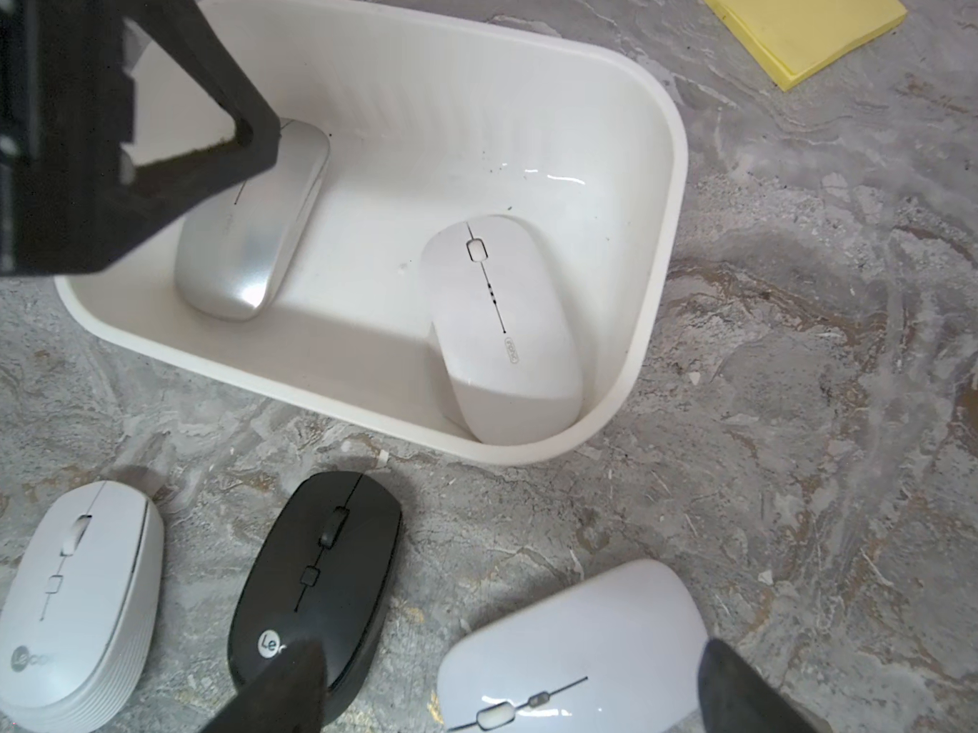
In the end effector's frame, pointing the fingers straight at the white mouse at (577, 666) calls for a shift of 2 cm right and 8 cm down.
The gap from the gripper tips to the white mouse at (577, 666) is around 11 cm.
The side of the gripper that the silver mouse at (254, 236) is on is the left.
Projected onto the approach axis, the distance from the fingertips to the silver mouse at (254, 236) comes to 19 cm.
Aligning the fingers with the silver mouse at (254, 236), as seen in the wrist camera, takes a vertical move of 4 cm up.
